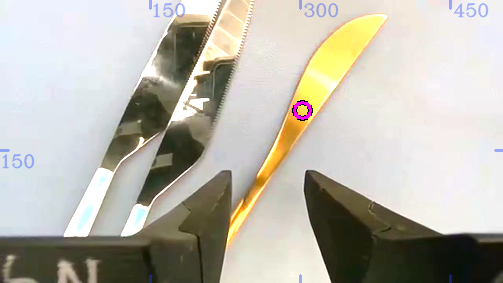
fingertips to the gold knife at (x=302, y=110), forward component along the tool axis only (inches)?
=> 0.6
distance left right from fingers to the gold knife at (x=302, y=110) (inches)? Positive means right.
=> 0.5
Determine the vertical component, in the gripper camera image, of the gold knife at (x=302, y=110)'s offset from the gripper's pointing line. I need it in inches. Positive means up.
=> 1.1
